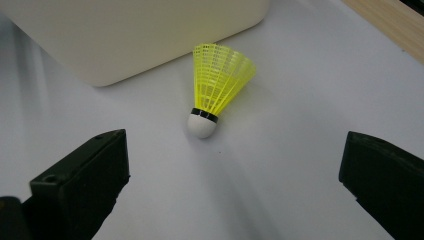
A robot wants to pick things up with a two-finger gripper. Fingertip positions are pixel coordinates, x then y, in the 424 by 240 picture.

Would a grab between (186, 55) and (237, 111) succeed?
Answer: Yes

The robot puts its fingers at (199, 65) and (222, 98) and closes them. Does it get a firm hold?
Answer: No

